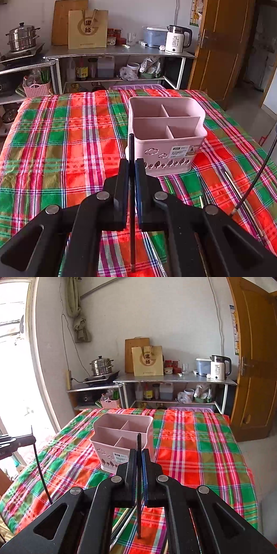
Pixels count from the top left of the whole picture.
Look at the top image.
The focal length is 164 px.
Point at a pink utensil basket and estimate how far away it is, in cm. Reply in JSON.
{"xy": [165, 131], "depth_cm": 32.3}
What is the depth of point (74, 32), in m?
1.068
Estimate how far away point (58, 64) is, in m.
1.035
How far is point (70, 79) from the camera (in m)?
1.399
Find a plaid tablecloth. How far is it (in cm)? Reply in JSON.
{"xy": [71, 137], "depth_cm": 41.1}
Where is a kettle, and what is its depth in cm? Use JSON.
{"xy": [177, 39], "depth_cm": 113.9}
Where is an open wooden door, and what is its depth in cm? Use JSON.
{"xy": [223, 22], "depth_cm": 114.0}
